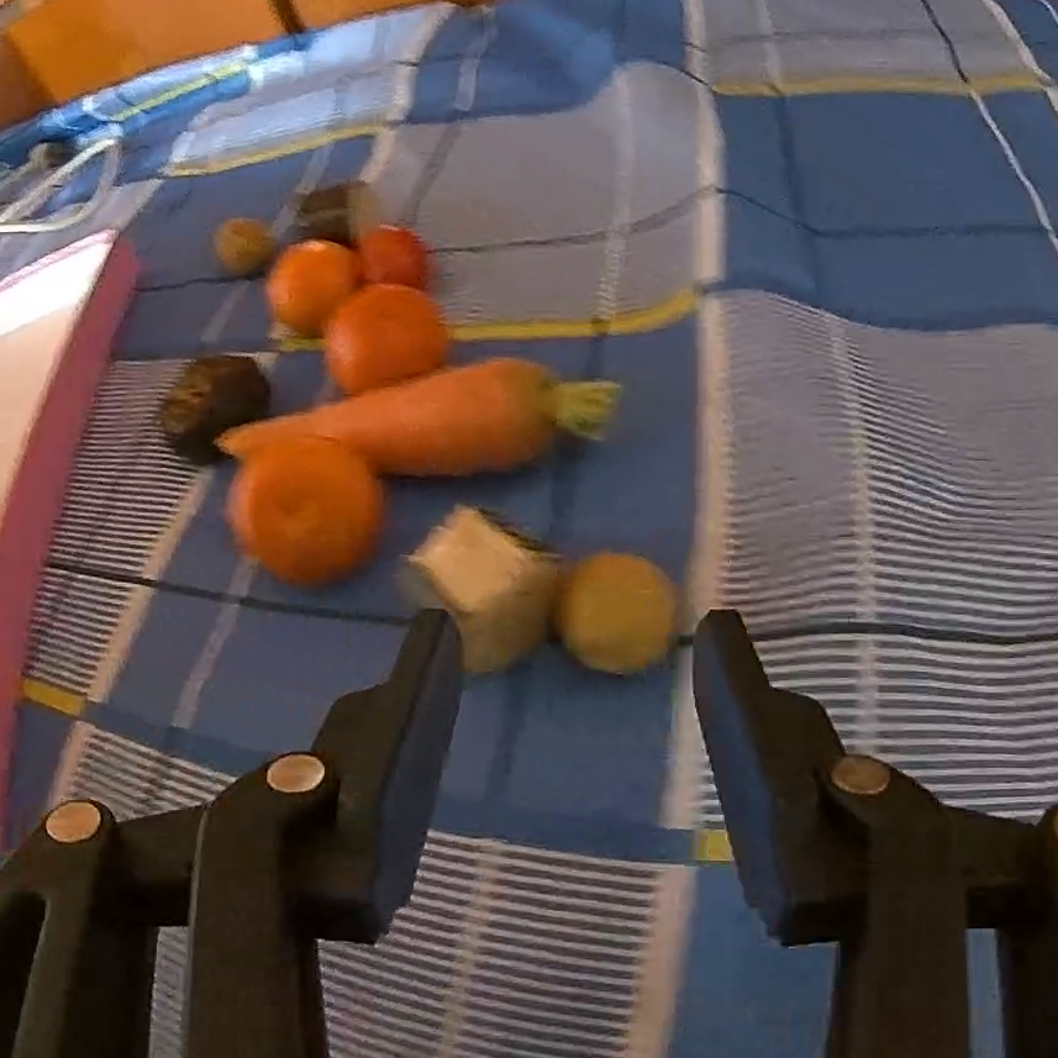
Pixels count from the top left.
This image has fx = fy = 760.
**Using a camera frame where z increases straight out from the lens, is the z value of the pale cube near (484, 582) smaller than that of the small tomato near (395, 258)?**
Yes.

**Pushing a blind up over this picture from the bottom, which disappears first: the pale cube near (484, 582) or the carrot?**
The pale cube.

**If a tape measure were stretched from the carrot to the small yellow fruit near (617, 612), which way would it unroll in the image, left or right?**
Right.

**If the lens is focused on the small yellow fruit near (617, 612), should I tell the photographer to turn the focus nearer or farther to sharpen the small tomato near (395, 258)?**
Farther.

**In the image, which direction should the small tomato near (395, 258) be nudged to increase its distance from the small yellow fruit near (617, 612), right or left?**
Left.

